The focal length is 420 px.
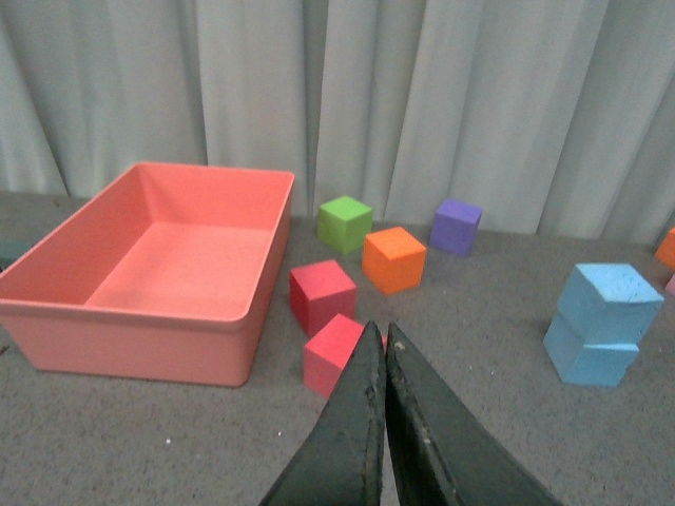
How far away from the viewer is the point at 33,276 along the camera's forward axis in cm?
42.2

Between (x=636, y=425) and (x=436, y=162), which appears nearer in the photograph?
(x=636, y=425)

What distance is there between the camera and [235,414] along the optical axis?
0.401 metres

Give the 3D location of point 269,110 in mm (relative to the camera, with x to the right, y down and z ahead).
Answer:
(-106, -234, 658)

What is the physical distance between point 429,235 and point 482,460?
66.4 cm

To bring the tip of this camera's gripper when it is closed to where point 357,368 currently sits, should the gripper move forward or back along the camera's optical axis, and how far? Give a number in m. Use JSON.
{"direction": "back", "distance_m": 0.021}

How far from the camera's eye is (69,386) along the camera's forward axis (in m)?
0.417

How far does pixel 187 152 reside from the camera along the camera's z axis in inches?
28.07

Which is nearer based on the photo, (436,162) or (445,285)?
(445,285)

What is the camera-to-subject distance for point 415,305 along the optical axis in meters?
0.552

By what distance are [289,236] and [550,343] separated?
40.0 cm

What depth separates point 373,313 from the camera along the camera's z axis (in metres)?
0.533

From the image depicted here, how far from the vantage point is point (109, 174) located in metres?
0.749

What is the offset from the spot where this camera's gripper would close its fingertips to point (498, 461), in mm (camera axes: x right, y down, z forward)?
(15, 8, -41)

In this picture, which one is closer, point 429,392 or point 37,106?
point 429,392

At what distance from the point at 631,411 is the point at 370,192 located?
0.478m

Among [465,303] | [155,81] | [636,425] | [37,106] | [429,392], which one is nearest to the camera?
[429,392]

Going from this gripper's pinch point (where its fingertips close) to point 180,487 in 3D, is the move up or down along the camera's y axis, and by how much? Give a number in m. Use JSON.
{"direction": "down", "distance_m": 0.166}

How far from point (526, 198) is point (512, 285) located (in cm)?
18.2

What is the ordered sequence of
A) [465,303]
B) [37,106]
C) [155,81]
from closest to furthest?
[465,303]
[155,81]
[37,106]

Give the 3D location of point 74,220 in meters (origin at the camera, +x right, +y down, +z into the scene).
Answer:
(-0.306, -0.045, 0.487)

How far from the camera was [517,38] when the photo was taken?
0.575 m

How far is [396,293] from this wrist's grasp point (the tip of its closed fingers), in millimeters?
473

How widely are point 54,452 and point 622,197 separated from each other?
84.3cm

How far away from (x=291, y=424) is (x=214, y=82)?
510 millimetres

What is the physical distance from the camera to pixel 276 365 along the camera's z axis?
454 millimetres

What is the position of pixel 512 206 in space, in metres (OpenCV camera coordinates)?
(0.295, -0.089, 0.706)
